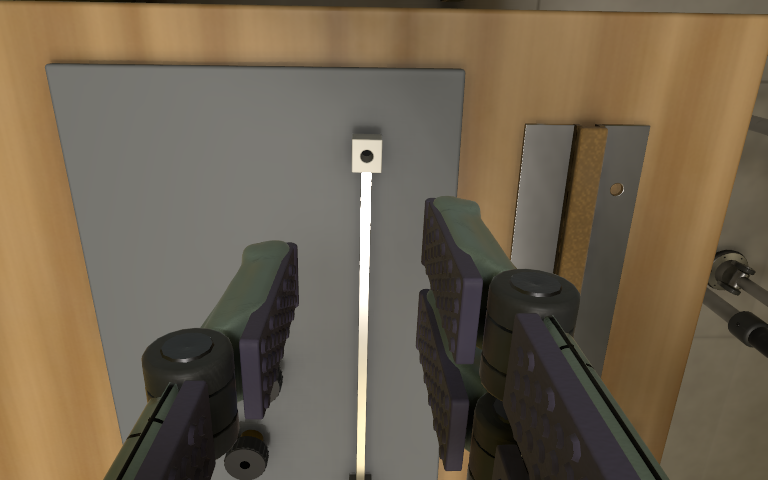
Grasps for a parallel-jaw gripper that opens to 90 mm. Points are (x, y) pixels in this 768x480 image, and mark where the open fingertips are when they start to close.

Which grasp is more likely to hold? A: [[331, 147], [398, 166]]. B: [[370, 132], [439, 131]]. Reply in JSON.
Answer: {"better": "A", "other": "finger_hits_object"}

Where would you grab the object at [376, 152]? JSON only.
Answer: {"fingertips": [[332, 149], [401, 150]]}

